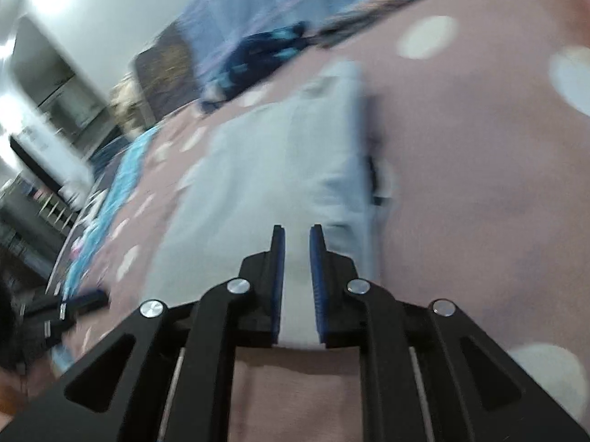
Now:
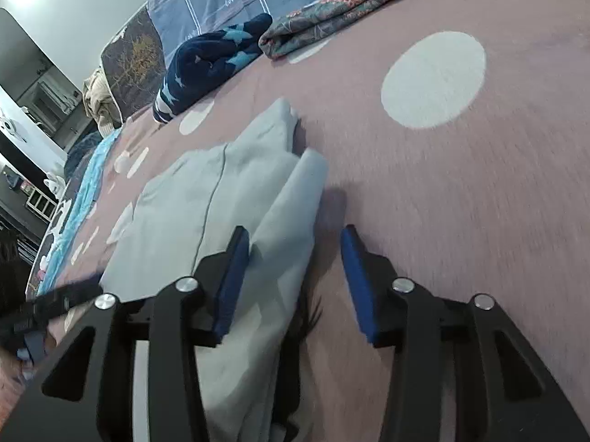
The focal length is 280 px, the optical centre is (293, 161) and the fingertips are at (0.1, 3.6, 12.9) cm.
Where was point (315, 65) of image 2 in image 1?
[355, 46]
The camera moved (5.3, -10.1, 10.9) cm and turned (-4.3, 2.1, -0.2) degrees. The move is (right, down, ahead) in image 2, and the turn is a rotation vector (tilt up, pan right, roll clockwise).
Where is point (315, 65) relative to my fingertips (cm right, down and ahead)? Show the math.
Same point in image 1: (355, 46)
Lens distortion: too large to triangulate
Depth by eye ≈ 24.5 cm
Right of the camera ≈ 2.0 cm
Down from the camera ≈ -8.7 cm
From the fingertips = (right, down, depth) - fingertips = (2.0, -8.7, 24.5) - (0.1, 3.6, 12.9) = (1.9, -12.3, 11.6) cm
Between the fingers? no
